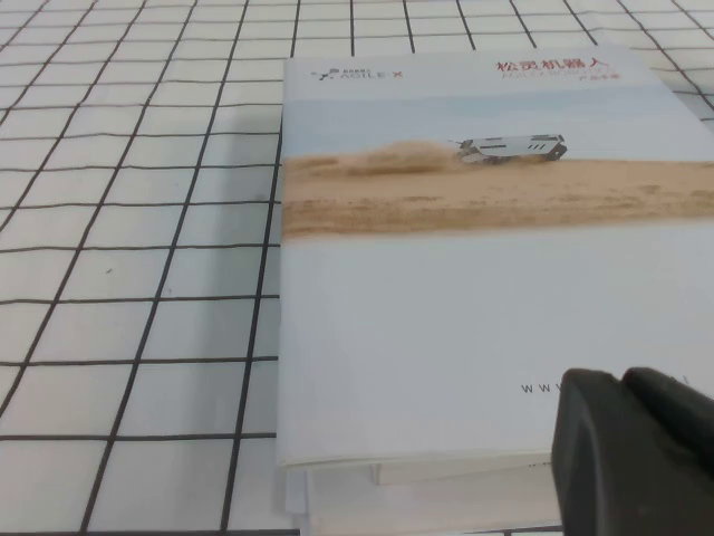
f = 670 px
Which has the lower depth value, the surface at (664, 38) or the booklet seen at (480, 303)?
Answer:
The booklet seen at (480, 303)
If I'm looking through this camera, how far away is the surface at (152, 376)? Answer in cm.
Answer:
Around 29.2 cm
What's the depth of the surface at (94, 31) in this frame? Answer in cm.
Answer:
Around 59.3 cm
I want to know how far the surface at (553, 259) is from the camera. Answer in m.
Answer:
Around 0.265 m
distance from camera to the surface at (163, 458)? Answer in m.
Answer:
Around 0.260 m
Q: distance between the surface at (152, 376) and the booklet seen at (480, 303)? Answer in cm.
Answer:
Around 14.4 cm
